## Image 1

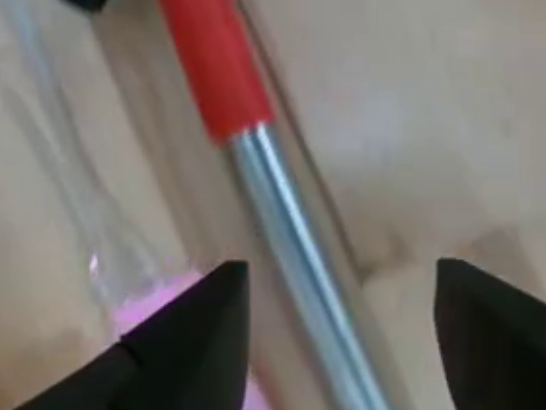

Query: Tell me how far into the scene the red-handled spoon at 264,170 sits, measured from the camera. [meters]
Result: Depth: 0.170 m.
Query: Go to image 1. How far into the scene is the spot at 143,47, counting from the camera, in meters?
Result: It's about 0.184 m away.
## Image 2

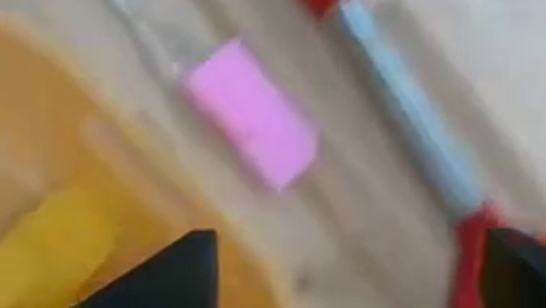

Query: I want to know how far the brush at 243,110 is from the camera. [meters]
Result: Close to 0.283 m.
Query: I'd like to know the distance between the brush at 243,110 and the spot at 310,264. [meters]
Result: Best guess: 0.070 m.
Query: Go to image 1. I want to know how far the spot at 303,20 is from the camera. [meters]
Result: Roughly 0.170 m from the viewpoint.
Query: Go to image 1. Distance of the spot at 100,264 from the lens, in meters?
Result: Its depth is about 0.196 m.
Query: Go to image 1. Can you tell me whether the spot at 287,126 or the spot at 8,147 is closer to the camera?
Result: The spot at 287,126 is closer to the camera.
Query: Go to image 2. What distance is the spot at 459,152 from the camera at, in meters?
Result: Maybe 0.314 m.
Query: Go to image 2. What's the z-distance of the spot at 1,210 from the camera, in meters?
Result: The depth is 0.247 m.
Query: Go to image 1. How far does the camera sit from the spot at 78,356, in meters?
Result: I'd estimate 0.202 m.
